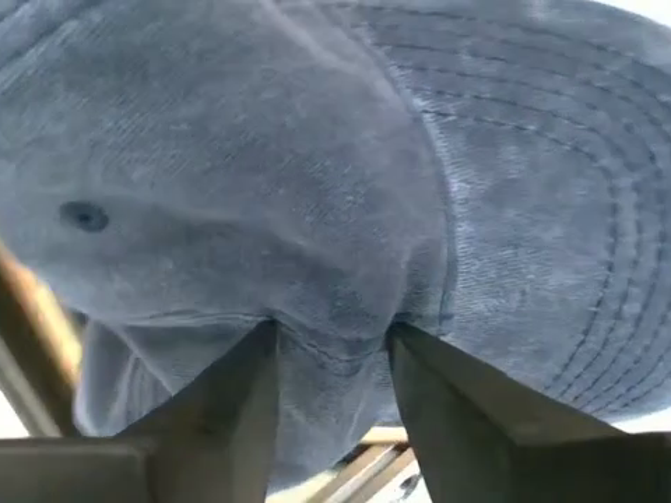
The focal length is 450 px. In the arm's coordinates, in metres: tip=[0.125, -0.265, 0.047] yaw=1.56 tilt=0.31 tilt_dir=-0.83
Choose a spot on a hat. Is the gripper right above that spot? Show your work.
Hat: at (397, 196)
Where the gripper would land: (329, 335)
Offset right in the picture: about 0.012 m
Offset up in the picture: about 0.033 m
Picture right, in the arm's axes = (cos(yaw), sin(yaw)) = (cos(1.56), sin(1.56)) = (0.011, 1.000)
Picture up, in the arm's axes = (-sin(yaw), cos(yaw)) = (-1.000, 0.011)
Move = offset right * picture right + offset up * picture up = 0.012 * (0.011, 1.000) + 0.033 * (-1.000, 0.011) = (-0.033, 0.012) m
Goal = tip + move = (0.125, -0.265) + (-0.033, 0.012) = (0.092, -0.253) m
Distance to move = sqrt((-0.033)^2 + 0.012^2) = 0.035 m
Lined up (within 0.02 m)? 0.035 >= 0.02, so no
